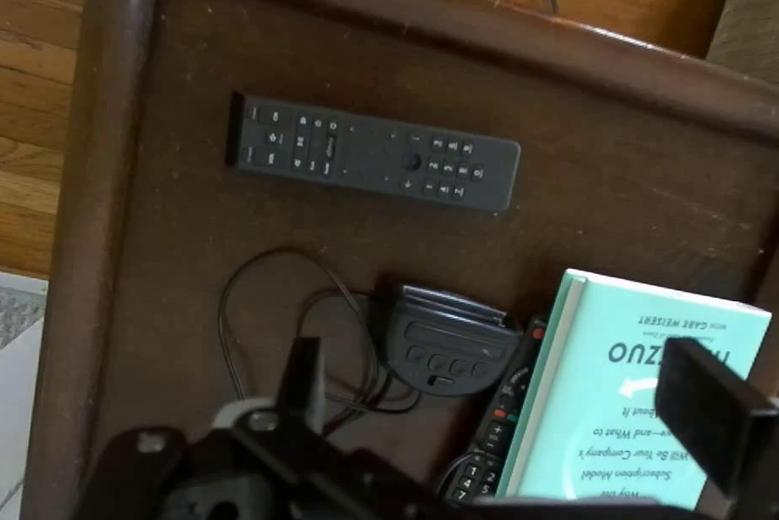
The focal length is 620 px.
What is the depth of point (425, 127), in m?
0.38
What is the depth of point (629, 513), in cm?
9.3
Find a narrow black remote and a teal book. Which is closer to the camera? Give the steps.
Narrow black remote: at (306, 142), depth ≈ 37.7 cm
Teal book: at (596, 448), depth ≈ 42.4 cm
Compare the depths: 37.7 < 42.4
Closer: narrow black remote
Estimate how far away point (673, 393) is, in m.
0.15
